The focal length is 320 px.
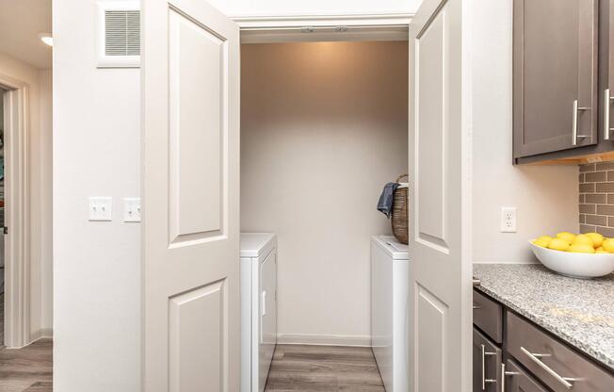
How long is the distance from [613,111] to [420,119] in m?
0.63

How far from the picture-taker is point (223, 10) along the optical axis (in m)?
1.65

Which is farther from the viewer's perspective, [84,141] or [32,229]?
[32,229]

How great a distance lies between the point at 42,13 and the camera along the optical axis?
1994 mm

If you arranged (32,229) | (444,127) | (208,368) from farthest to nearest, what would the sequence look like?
(32,229) > (208,368) > (444,127)

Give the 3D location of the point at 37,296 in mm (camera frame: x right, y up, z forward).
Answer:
(-2329, -866, 2762)

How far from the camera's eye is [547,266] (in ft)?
4.39

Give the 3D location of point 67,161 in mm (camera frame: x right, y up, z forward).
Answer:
(-1224, 176, 1634)

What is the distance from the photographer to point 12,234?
8.47 ft

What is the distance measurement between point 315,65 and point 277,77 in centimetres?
34

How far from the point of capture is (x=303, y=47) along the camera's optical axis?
274 cm

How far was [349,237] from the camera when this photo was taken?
275 cm

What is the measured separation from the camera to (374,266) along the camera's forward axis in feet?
8.21

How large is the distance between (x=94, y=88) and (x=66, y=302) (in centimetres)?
110

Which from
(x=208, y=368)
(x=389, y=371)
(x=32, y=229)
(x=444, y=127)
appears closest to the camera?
(x=444, y=127)

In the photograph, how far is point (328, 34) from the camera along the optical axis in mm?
1712

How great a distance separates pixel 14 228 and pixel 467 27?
11.1 feet

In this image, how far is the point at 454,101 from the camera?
111cm

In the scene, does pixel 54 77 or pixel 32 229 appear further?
pixel 32 229

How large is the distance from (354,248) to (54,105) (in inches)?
87.5

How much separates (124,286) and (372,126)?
212cm

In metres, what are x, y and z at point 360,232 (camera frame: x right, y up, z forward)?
(0.46, -0.31, 2.74)

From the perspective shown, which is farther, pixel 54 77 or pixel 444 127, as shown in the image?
pixel 54 77
